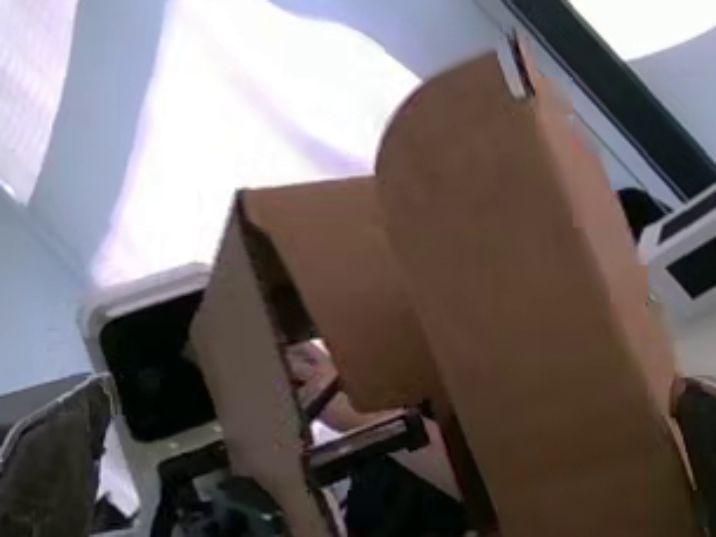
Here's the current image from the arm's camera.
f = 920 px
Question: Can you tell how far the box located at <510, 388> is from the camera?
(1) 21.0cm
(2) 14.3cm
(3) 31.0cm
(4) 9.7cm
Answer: (4)

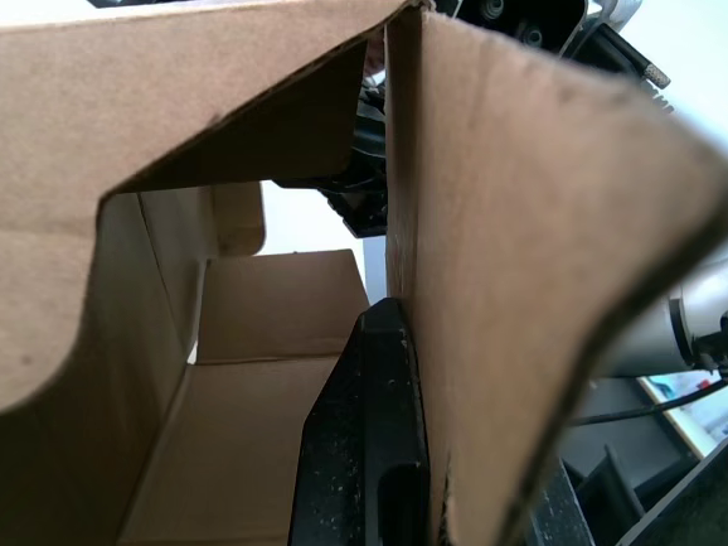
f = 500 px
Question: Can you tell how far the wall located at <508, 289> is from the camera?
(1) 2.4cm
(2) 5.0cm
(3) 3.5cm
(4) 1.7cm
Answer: (2)

